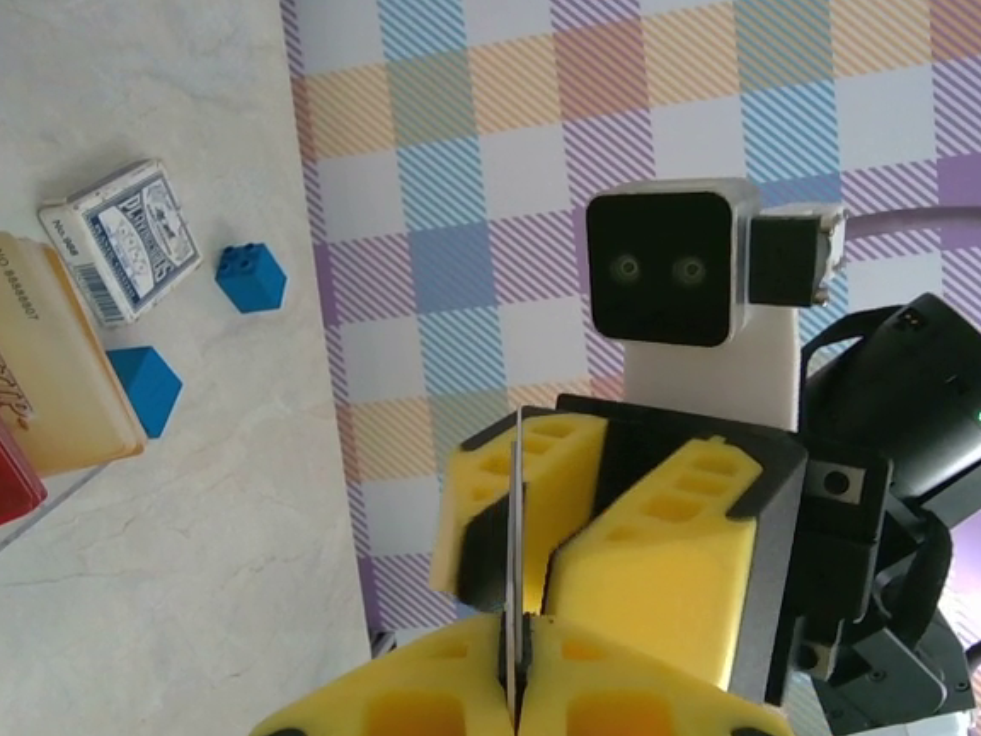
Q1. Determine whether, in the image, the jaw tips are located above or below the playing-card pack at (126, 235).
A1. below

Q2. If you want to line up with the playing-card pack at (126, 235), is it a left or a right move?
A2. left

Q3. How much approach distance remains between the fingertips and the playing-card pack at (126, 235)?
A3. about 0.294 metres

